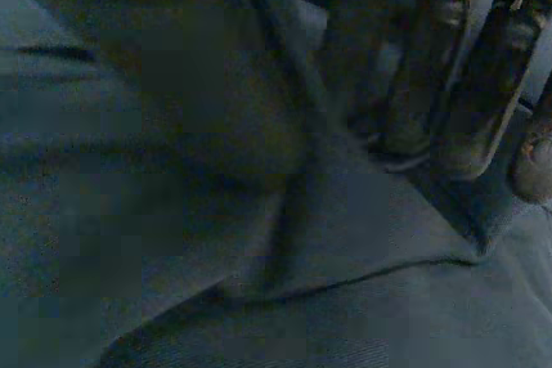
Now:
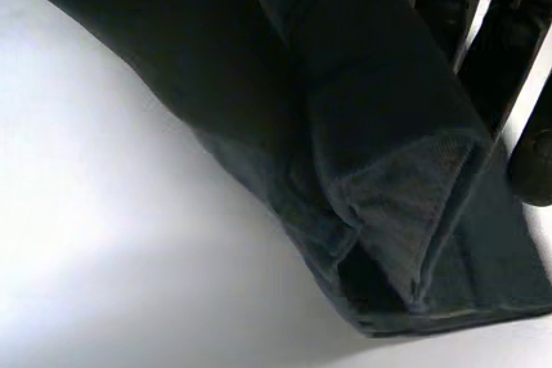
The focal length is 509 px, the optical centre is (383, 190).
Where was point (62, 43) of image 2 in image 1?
out of view
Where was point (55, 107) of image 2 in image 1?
out of view
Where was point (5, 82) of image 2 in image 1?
out of view
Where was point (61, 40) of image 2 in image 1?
out of view
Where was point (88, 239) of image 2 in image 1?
out of view
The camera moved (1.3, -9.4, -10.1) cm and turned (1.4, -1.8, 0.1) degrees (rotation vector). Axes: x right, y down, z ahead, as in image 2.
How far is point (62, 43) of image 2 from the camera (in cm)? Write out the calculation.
Same point in image 1: out of view, so can't triangulate
Depth: about 27.9 cm
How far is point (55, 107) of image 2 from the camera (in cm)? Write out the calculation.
Same point in image 1: out of view, so can't triangulate
Depth: about 26.8 cm
